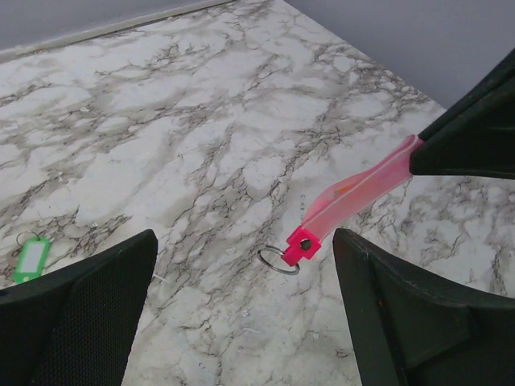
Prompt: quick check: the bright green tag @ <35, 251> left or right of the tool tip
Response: Left.

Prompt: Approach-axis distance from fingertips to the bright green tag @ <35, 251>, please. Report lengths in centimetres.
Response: 7.6 cm.

